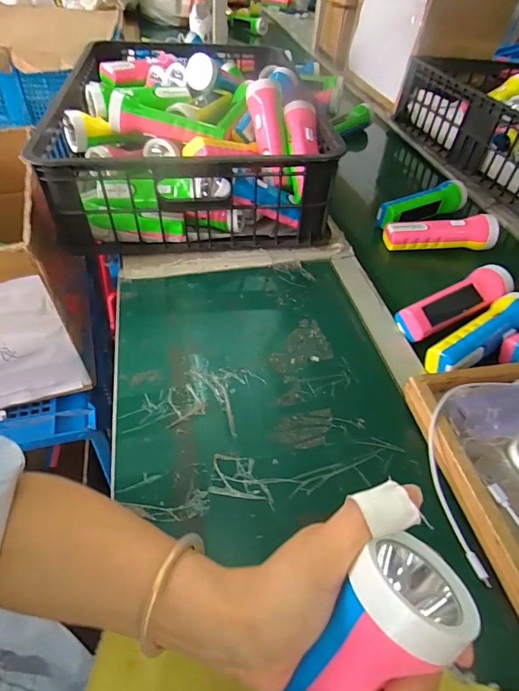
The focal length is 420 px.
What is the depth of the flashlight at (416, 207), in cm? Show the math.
Edges: (375, 222), (467, 192)
True span ≈ 16.0 cm
Span in pixels = √((467 − 375)² + (222 − 192)²) = 97 px
Depth = focal length × true span / span in pixels = 420 × 16.0 / 97 = 69.3 cm
